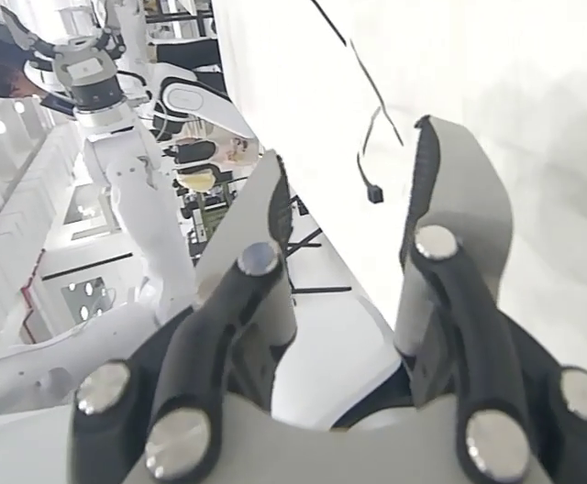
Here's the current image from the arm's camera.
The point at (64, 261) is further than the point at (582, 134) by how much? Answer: 6.038 metres.
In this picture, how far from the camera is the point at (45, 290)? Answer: 6.109 metres.
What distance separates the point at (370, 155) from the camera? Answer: 0.239 metres.
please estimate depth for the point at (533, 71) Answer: 0.107 metres.
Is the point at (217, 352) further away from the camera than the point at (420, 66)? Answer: Nope.
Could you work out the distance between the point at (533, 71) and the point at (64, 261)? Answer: 6.753 metres.
